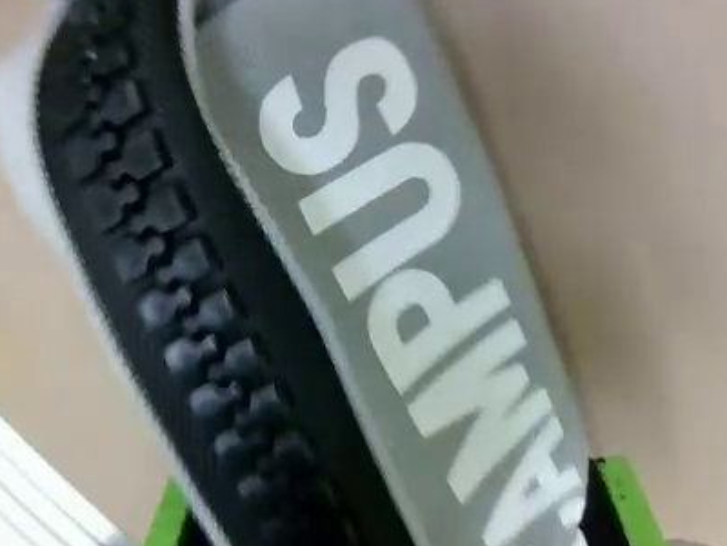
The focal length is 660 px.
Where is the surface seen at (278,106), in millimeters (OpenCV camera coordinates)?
(-16, -31, 121)

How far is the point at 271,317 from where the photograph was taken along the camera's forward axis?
0.101 metres

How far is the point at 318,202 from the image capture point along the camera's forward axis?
0.128 m

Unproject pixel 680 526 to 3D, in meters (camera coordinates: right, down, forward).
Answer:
(0.111, 0.087, 0.200)

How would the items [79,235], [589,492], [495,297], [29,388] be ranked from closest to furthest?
[79,235], [589,492], [495,297], [29,388]

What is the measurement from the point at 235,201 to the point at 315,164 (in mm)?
31

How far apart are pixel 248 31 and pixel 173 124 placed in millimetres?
31

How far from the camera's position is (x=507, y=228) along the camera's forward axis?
0.152m

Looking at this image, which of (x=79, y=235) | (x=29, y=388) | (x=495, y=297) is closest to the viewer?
(x=79, y=235)

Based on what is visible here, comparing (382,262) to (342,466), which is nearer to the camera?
(342,466)

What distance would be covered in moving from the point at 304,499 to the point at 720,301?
0.133m

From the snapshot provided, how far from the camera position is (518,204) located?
168mm

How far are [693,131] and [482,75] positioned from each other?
57mm

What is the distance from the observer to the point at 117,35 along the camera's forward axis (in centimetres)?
9.7

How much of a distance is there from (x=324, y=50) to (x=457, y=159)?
3.9cm

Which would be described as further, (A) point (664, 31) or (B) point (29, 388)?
(B) point (29, 388)

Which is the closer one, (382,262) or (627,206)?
(382,262)

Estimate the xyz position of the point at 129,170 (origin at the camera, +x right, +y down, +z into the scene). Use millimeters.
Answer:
(-35, -16, 96)

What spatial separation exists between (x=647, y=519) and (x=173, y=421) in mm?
85

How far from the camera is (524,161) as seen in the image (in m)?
0.164

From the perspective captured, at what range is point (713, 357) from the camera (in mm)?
177

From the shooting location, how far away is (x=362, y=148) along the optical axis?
13.1 cm

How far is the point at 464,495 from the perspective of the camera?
0.147 meters
